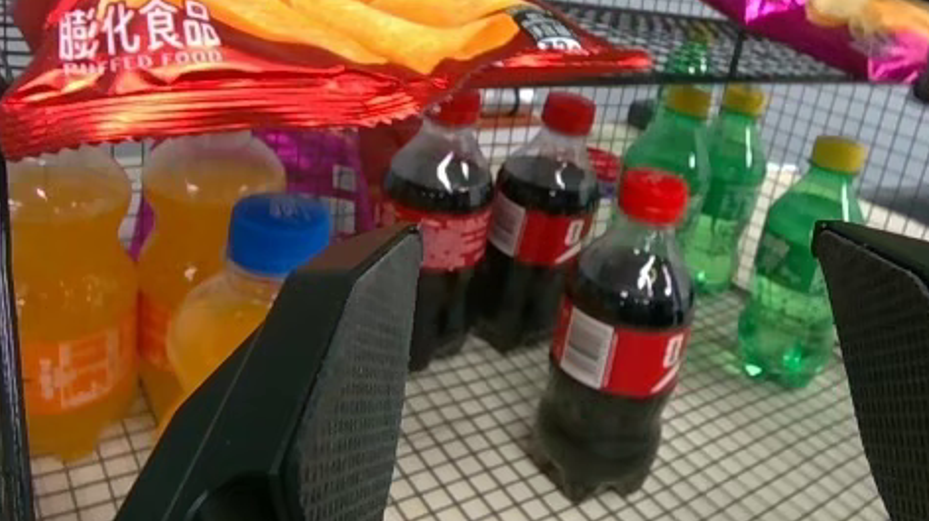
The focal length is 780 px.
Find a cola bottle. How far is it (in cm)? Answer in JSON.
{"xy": [620, 335], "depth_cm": 32.4}
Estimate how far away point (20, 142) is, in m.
0.13
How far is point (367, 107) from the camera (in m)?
0.16
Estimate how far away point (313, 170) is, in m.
0.42
